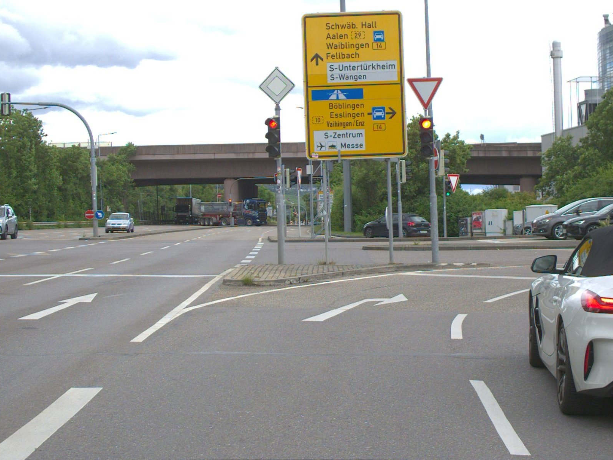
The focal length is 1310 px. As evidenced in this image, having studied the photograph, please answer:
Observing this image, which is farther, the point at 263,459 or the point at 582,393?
the point at 582,393

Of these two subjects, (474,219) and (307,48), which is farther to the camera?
(474,219)

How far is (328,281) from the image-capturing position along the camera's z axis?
24.0 metres

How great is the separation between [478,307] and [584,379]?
9.94 metres

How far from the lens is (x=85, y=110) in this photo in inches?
2337

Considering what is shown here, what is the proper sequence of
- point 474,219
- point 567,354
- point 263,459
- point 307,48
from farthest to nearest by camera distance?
1. point 474,219
2. point 307,48
3. point 567,354
4. point 263,459

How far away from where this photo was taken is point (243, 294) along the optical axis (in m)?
20.9

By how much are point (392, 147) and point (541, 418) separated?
20.4 m

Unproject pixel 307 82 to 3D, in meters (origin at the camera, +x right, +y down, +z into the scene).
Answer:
(0.02, -3.26, 29.31)

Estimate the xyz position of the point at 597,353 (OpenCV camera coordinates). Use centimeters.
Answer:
(183, 77, 828)

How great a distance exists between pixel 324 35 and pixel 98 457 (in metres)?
22.5

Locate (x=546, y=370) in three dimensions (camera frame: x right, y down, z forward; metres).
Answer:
(2.01, 1.17, 11.05)

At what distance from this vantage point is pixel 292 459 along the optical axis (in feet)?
25.0

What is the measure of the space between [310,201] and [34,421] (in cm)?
5343

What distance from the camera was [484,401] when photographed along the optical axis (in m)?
9.82

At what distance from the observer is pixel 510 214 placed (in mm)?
70129

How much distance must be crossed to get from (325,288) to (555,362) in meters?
12.2

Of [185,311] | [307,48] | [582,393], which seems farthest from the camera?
[307,48]

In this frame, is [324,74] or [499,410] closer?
[499,410]

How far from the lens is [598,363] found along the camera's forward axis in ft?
26.6

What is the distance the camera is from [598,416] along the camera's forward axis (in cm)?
849

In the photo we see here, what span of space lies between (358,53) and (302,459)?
22.3m

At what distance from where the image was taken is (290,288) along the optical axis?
73.0 ft
